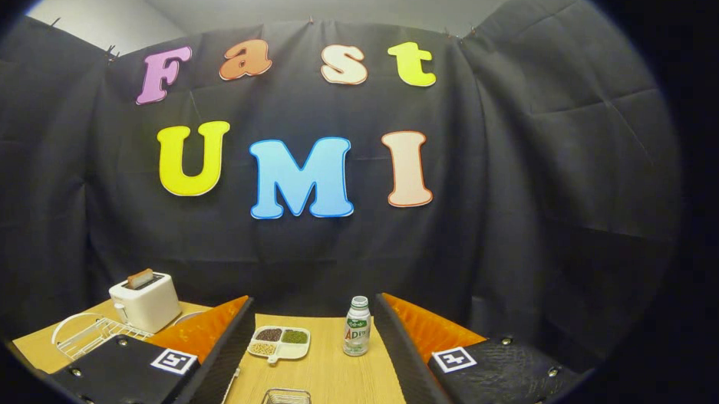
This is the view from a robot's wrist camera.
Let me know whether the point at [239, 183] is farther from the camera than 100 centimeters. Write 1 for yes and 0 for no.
0
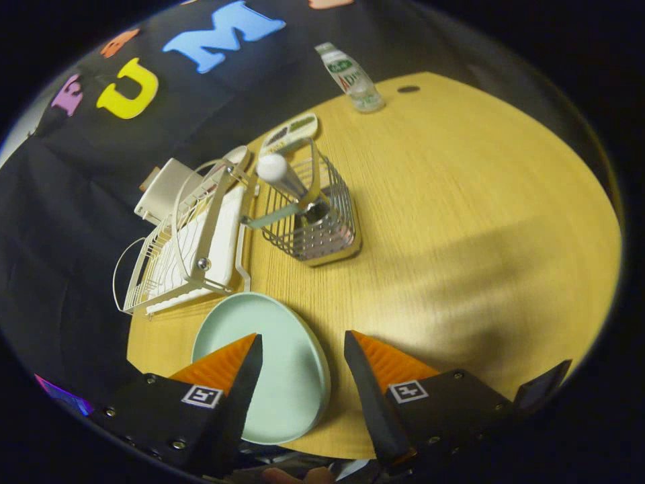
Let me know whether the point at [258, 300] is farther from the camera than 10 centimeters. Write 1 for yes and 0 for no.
1
